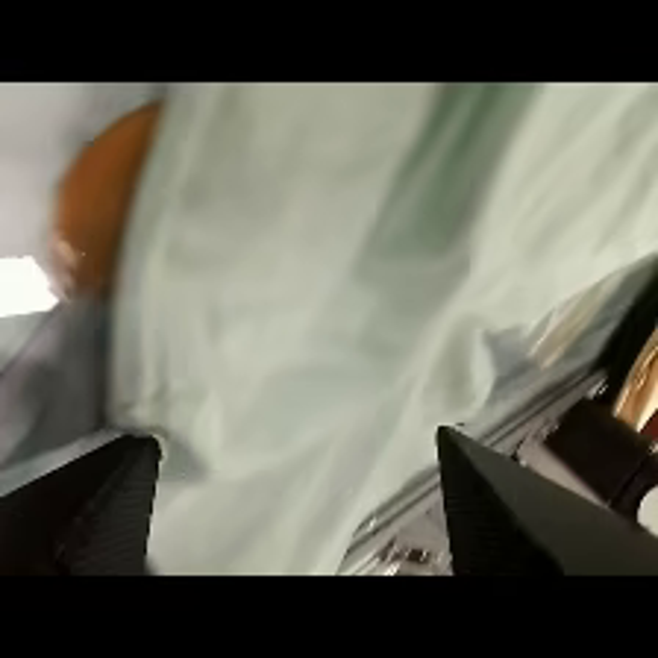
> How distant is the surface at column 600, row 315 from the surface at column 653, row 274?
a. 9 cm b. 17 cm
a
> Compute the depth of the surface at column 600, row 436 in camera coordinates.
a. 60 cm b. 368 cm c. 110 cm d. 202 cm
a
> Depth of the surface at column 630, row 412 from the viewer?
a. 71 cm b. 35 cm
a
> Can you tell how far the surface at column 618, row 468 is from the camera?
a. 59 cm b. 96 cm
a
